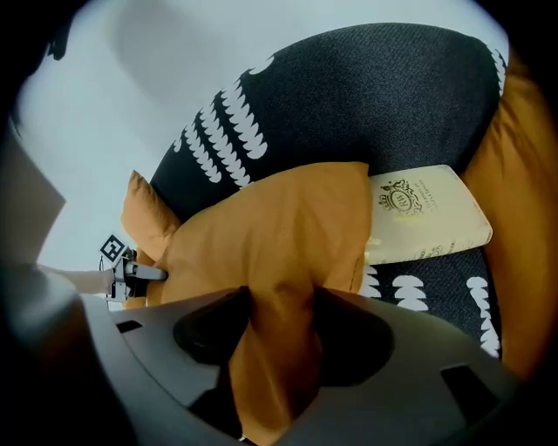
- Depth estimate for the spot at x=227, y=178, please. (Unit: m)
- Its depth is about 0.284 meters.
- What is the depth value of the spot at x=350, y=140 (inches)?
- Somewhere near 6.8 inches.
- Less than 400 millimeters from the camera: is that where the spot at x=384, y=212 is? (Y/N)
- Y
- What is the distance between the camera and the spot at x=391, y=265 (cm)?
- 15.5 centimeters or so.
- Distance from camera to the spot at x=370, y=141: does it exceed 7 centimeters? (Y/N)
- Y
